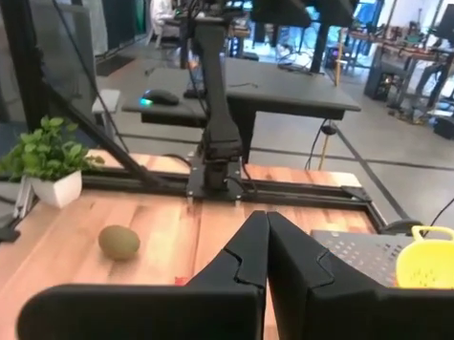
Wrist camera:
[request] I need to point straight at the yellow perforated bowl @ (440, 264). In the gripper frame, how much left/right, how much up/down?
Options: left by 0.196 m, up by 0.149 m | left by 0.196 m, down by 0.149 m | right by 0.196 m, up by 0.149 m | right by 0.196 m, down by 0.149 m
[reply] right by 0.196 m, down by 0.149 m
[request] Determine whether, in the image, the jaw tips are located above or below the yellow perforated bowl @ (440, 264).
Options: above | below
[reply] above
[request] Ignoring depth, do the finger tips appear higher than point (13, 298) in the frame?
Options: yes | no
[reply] yes
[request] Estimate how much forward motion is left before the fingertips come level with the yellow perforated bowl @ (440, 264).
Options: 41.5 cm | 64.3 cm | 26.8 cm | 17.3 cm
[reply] 17.3 cm
